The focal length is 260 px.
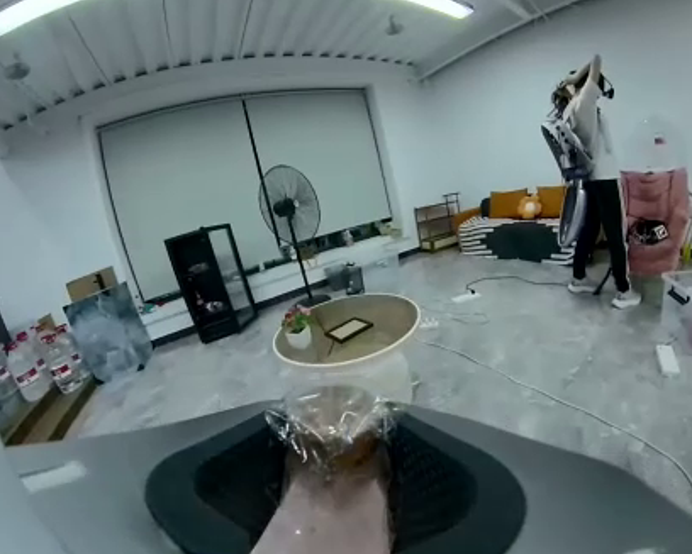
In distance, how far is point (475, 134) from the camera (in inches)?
124.09

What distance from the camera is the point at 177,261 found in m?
2.137

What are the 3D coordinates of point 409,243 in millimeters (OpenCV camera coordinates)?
(951, -510, 3772)

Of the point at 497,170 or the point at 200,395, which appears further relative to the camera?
the point at 497,170

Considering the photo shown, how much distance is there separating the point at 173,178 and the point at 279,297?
1.872 metres

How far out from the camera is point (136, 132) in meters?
2.209

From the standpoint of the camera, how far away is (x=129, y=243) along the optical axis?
2.388 metres

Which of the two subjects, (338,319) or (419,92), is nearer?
(338,319)

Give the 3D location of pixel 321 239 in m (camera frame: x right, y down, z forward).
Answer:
(-0.337, -0.515, 3.499)

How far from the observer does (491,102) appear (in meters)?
2.772

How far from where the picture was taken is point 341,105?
10.514ft

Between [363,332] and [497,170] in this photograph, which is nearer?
[363,332]

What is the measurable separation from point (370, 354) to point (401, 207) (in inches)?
125.41

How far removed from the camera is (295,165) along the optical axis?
3082mm

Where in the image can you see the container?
(324, 527)

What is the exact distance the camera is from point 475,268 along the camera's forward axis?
259.4cm

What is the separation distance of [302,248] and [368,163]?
5.069 feet

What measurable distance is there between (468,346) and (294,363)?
1.048 metres
